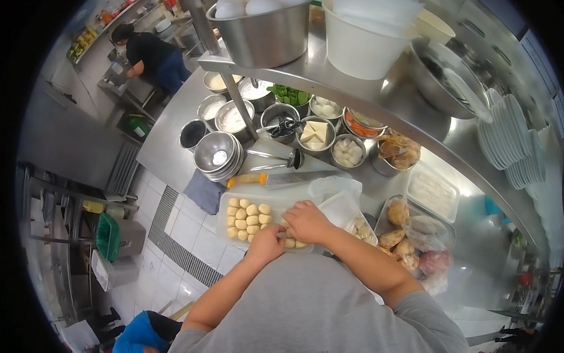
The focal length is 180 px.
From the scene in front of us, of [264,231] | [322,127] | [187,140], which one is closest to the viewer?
[264,231]

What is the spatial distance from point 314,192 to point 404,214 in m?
0.315

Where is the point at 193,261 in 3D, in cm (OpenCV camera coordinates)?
(-73.1, 66.7, 124.7)

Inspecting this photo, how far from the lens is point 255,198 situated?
595mm

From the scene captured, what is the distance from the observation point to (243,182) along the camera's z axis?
60.2 cm

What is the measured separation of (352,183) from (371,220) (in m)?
0.153

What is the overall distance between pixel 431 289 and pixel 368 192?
1.515 ft

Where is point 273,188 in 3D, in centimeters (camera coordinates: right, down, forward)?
(-3.0, 4.1, 61.6)

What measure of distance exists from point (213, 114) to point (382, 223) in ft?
2.541

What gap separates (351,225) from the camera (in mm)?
534

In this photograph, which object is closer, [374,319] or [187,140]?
[374,319]

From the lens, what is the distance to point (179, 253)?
1301mm

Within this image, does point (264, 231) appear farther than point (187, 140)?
No

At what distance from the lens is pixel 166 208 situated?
4.639ft

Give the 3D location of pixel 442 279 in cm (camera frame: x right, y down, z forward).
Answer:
(57.2, 36.5, 38.3)

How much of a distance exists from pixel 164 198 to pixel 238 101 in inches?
56.04

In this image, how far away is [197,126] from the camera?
665 mm

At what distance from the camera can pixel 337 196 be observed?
570 millimetres

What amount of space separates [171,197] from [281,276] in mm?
1482

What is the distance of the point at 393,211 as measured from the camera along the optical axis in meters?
0.528

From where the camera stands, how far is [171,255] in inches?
50.68

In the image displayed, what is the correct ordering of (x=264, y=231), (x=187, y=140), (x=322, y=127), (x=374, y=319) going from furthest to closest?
(x=187, y=140) > (x=322, y=127) > (x=264, y=231) > (x=374, y=319)
